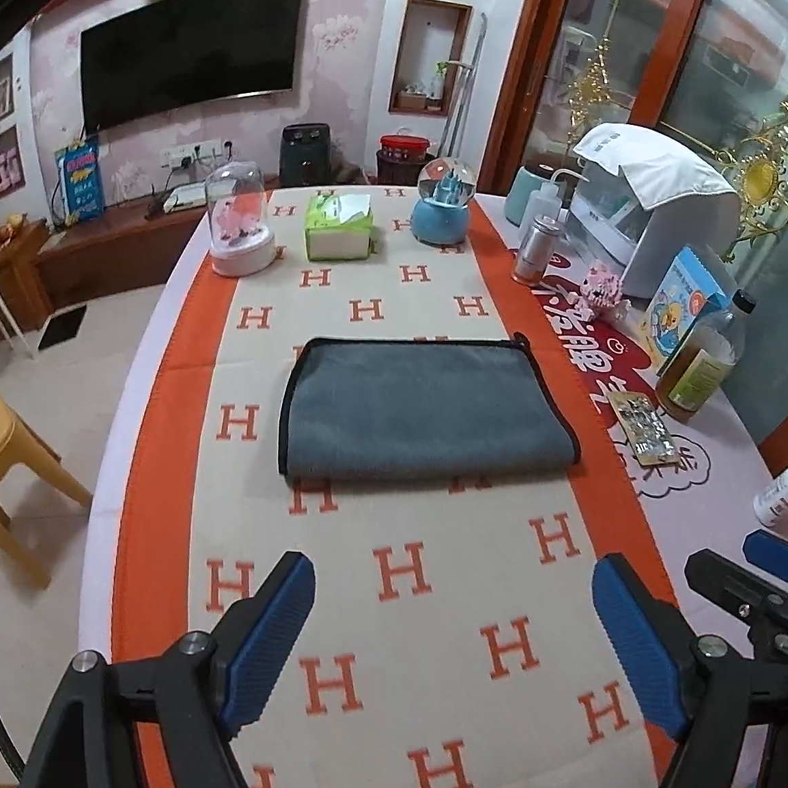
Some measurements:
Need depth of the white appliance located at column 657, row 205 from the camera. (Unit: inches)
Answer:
19.5 in.
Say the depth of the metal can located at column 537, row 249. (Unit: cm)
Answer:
58.8 cm.
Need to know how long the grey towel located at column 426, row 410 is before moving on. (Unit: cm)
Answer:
29.8 cm.
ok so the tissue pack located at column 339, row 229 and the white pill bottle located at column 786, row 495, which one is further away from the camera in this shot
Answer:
The tissue pack.
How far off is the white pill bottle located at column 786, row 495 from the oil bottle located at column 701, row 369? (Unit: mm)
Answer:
201 mm.
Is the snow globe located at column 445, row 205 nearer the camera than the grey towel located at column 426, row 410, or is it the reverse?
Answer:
The grey towel.
